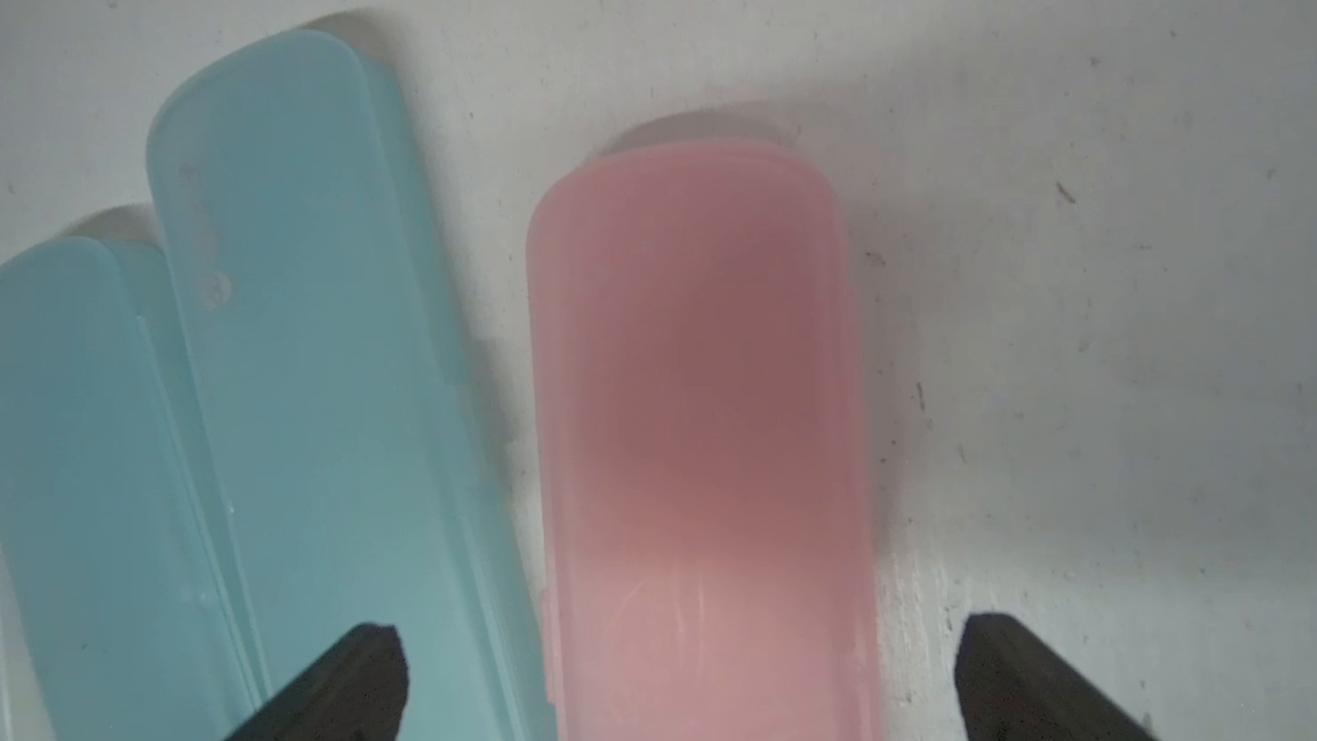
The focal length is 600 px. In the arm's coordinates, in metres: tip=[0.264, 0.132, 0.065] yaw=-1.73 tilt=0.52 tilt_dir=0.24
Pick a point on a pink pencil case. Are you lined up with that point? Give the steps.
Pink pencil case: pixel (695, 329)
Spot straight below the gripper: (686, 526)
Gap right in the picture ≈ 0.002 m
Gap up in the picture ≈ 0.044 m
Picture right, in the arm's axes = (cos(yaw), sin(yaw)) = (cos(-1.73), sin(-1.73)) = (-0.159, -0.987)
Picture up, in the arm's axes = (-sin(yaw), cos(yaw)) = (0.987, -0.159)
Move = gap right × picture right + gap up × picture up = 0.002 × (-0.159, -0.987) + 0.044 × (0.987, -0.159) = (0.043, -0.009) m
Goal = tip + move = (0.264, 0.132) + (0.043, -0.009) = (0.307, 0.123) m
Length of the move = √(0.043² + (-0.009)²) = 0.044 m
Lined up (within 0.02 m)? 0.044 ≥ 0.02, so no
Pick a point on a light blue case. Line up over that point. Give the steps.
Light blue case: pixel (316, 303)
Spot straight below the gripper: (686, 526)
Gap right in the picture ≈ -0.097 m
Gap up in the picture ≈ 0.048 m
Picture right, in the arm's axes = (cos(yaw), sin(yaw)) = (cos(-1.73), sin(-1.73)) = (-0.159, -0.987)
Picture up, in the arm's axes = (-sin(yaw), cos(yaw)) = (0.987, -0.159)
Move = gap right × picture right + gap up × picture up = -0.097 × (-0.159, -0.987) + 0.048 × (0.987, -0.159) = (0.063, 0.088) m
Goal = tip + move = (0.264, 0.132) + (0.063, 0.088) = (0.327, 0.220) m
Length of the move = √(0.063² + 0.088²) = 0.108 m
Lined up to begin with (within 0.02 m)? 0.108 ≥ 0.02, so no
